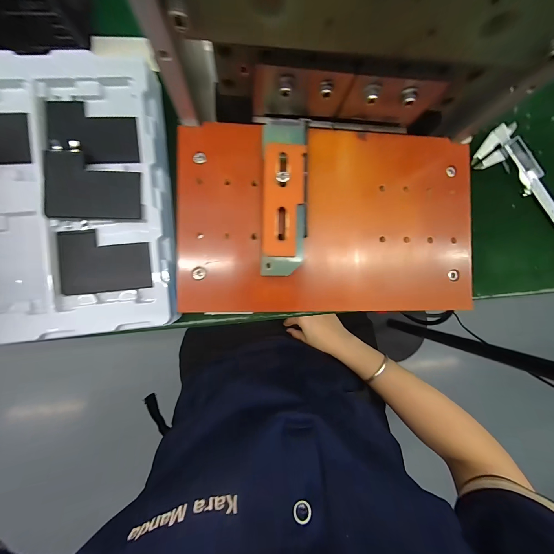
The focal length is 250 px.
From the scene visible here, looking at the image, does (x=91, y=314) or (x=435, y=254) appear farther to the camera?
(x=91, y=314)

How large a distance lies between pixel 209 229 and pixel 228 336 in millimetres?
263

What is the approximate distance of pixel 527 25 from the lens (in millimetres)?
117

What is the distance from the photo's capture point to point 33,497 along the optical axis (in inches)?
17.91

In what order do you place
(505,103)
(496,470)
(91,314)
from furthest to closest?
(496,470)
(91,314)
(505,103)

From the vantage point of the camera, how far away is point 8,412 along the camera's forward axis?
426 mm

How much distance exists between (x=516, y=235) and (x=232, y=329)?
1.407ft

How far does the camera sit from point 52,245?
0.243m

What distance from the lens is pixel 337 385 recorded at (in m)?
0.338

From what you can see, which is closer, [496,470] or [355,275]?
[355,275]

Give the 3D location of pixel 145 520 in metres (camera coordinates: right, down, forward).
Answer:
(-0.085, 0.159, 0.161)

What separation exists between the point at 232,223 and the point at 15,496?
65.1 cm

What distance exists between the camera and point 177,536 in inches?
5.73

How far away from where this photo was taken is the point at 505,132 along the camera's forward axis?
0.322 m

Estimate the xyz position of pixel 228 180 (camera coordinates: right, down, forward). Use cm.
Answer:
(-3.6, -7.2, 18.4)

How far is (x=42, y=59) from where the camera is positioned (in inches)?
9.61

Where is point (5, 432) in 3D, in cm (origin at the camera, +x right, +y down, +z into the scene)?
(-46.7, 26.7, 42.4)

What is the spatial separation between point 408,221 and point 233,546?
241 millimetres

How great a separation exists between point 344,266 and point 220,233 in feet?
0.319

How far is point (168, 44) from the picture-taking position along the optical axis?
123 millimetres

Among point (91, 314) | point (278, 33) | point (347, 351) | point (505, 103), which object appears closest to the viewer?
point (278, 33)

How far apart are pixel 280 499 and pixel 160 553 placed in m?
0.074

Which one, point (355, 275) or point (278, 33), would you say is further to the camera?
point (355, 275)
